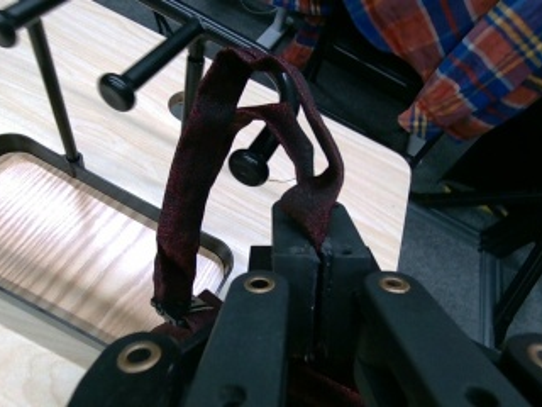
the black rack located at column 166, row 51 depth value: 5.1 inches
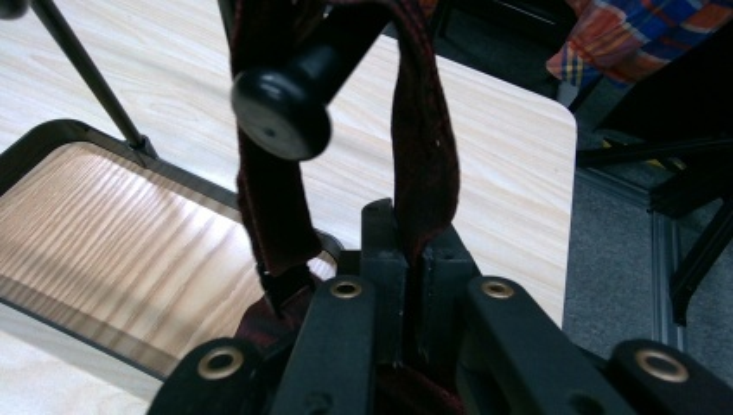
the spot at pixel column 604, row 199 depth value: 45.2 inches
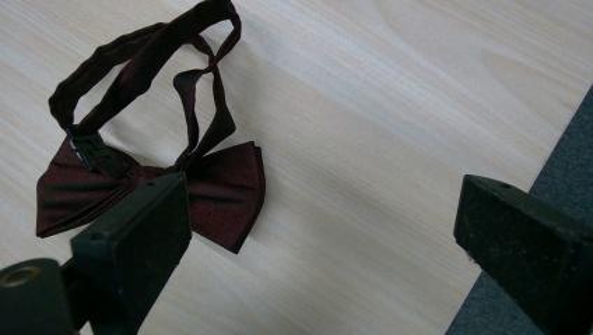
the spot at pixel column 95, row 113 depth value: 5.7 inches
